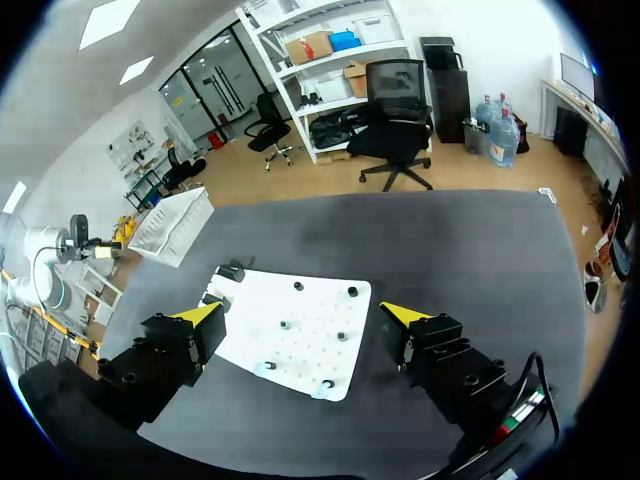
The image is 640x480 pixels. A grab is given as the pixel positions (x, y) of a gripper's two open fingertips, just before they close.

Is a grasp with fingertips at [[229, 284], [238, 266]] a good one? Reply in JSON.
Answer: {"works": true}

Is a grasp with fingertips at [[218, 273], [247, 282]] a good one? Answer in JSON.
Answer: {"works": true}

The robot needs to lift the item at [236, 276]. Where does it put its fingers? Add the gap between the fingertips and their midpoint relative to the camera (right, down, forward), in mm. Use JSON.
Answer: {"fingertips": [[228, 285], [237, 265]], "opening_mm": 42, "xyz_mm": [-136, 77, 363]}

